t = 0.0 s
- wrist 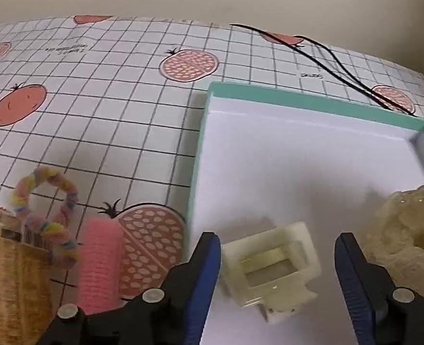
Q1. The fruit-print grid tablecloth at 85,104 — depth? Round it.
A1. 0.27 metres.

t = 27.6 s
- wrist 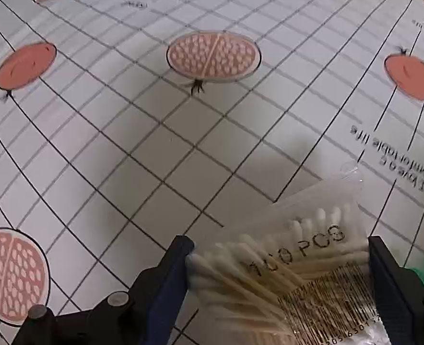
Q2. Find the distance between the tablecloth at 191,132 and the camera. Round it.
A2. It's about 0.18 metres away.

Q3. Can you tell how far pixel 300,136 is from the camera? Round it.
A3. About 0.18 metres.

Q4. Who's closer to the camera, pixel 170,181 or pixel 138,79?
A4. Pixel 170,181, it seems.

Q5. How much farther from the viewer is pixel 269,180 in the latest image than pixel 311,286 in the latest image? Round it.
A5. I'd say 0.07 metres.

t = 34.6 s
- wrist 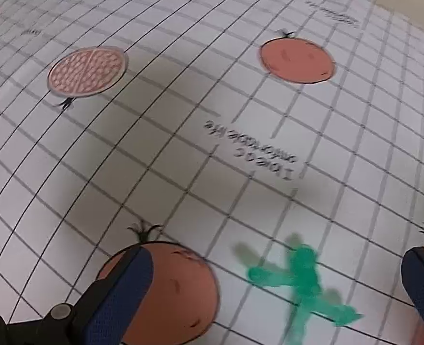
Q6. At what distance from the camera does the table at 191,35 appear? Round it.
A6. 0.24 metres.

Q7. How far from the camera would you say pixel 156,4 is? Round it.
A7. That's 0.27 metres.

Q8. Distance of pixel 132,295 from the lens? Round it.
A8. Somewhere near 0.09 metres.

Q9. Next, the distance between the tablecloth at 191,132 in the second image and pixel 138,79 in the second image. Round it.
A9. Estimated: 0.06 metres.

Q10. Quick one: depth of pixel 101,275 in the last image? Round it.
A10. Roughly 0.15 metres from the viewpoint.

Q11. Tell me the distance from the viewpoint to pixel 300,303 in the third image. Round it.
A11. Approximately 0.15 metres.

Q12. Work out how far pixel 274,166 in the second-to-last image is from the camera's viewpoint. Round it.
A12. The camera is 0.17 metres from pixel 274,166 in the second-to-last image.

